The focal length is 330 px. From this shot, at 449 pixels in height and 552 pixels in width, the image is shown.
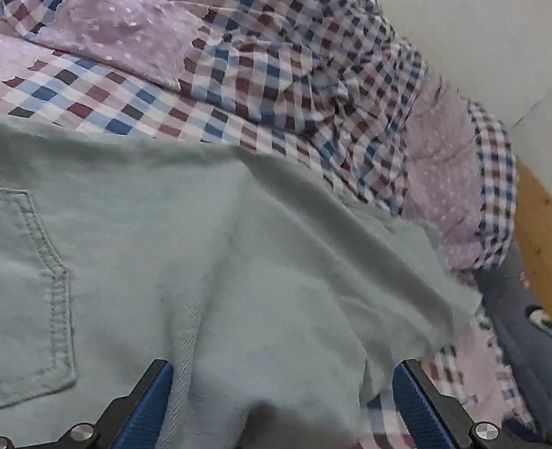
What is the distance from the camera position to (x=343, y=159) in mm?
588

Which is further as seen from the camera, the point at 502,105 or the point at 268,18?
the point at 502,105

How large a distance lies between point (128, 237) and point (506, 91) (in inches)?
62.57

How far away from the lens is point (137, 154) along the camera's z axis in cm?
25.9

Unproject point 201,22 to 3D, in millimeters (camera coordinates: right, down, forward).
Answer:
(-124, -347, 475)

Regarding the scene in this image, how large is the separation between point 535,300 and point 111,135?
1056mm

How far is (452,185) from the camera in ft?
2.373

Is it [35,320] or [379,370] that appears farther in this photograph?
[379,370]

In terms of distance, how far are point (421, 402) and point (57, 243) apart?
0.622ft

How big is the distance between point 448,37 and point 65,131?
131.6cm

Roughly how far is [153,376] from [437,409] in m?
0.089

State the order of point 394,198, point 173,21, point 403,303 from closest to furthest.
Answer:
point 403,303
point 173,21
point 394,198

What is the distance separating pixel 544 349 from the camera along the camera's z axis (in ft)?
1.842

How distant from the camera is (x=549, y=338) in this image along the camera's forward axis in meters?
0.585

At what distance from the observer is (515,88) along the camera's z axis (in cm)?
111.4

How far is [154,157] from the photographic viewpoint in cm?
27.0

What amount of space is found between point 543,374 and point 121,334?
0.828 meters

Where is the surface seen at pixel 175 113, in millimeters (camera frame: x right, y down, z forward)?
(-123, -140, 382)

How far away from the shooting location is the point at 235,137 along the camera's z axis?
42.1 cm

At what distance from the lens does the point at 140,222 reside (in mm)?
210

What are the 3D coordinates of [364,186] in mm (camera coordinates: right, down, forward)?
(167, -75, 609)

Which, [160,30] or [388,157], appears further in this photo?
[388,157]

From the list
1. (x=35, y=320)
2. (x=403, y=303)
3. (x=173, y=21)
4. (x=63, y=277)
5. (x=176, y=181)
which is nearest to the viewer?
(x=35, y=320)
